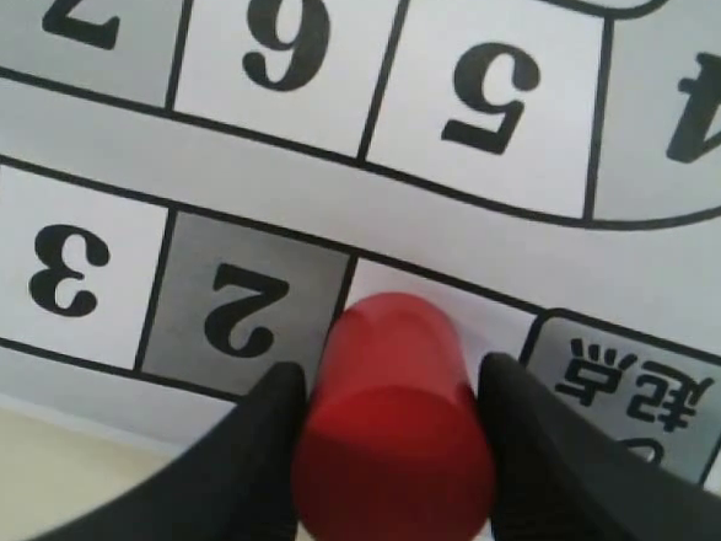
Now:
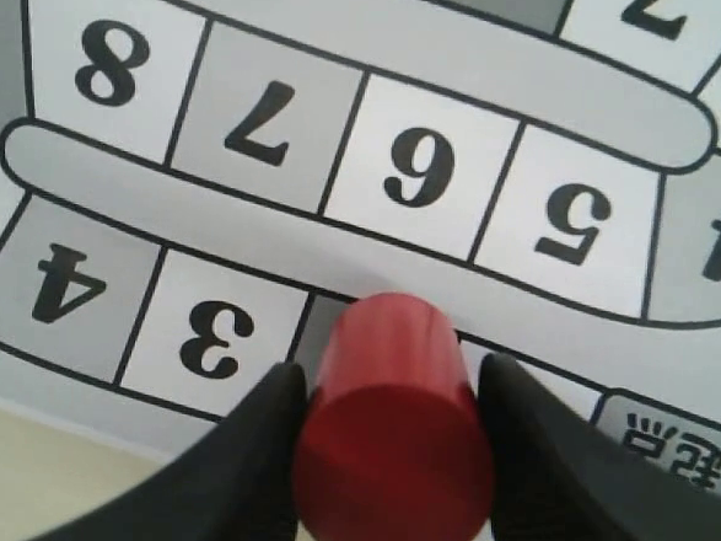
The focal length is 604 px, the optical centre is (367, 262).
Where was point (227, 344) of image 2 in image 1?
[82, 275]
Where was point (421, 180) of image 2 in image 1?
[290, 53]
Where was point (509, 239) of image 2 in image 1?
[407, 125]
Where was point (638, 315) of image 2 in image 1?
[579, 214]
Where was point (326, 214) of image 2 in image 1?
[176, 108]
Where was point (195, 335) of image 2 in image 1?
[44, 265]
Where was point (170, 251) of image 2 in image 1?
[1, 167]
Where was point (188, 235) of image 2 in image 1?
[18, 145]
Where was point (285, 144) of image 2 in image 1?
[115, 20]
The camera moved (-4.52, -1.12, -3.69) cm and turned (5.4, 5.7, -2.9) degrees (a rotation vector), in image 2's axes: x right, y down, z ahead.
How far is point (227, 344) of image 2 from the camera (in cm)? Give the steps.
Match in image 1: (82, 275)
Lens distortion: small
Without the rotation = (82, 275) rotated by (-5.4, -5.7, 2.9) degrees = (1, 318)
Shift in x = 1 - 227 = -226 px
Pixels from centre = 1 - 367 = -366 px
Depth = (focal length * move right - pixels from centre * move ahead) / shift = (604 * (-4.52) - (-366) * (-3.69)) / (-226) = (-2730.08 - 1350.54) / (-226) = -4080.62 / (-226) = 18.1 cm
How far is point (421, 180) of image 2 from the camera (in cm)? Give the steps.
Match in image 1: (290, 53)
Lens distortion: small
Without the rotation = (290, 53) rotated by (-5.4, -5.7, 2.9) degrees = (240, 107)
Shift in x = 240 - 421 = -181 px
Pixels from centre = 240 - 367 = -127 px
Depth = (focal length * move right - pixels from centre * move ahead) / shift = (604 * (-4.52) - (-127) * (-3.69)) / (-181) = (-2730.08 - 468.63) / (-181) = -3198.71 / (-181) = 17.7 cm
